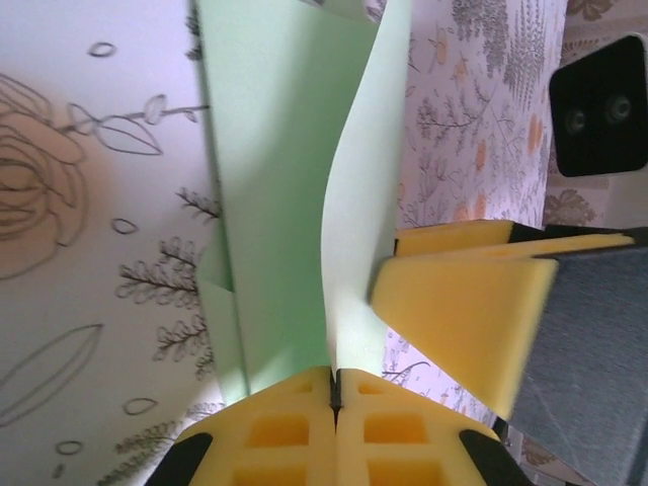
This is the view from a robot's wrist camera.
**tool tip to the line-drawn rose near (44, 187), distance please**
7.1 centimeters

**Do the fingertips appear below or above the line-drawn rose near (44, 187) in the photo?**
below

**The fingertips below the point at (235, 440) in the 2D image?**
no

